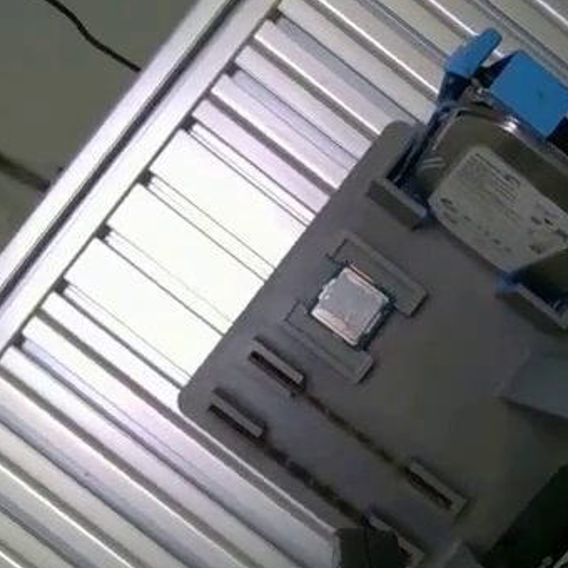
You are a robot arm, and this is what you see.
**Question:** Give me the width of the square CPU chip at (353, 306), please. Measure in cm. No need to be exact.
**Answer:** Looks like 4 cm.

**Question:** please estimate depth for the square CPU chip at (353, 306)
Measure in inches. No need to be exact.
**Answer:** The depth is 14 in.

